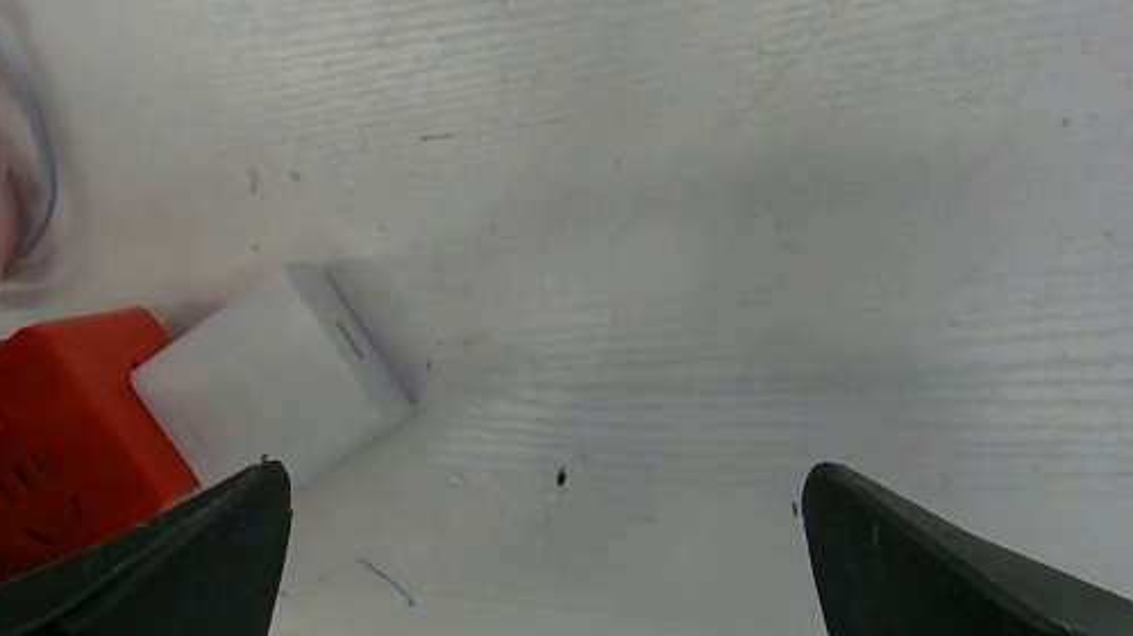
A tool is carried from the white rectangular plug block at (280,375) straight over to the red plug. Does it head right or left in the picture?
left
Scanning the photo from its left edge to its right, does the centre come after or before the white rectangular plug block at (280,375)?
after
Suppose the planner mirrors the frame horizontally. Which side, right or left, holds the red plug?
right
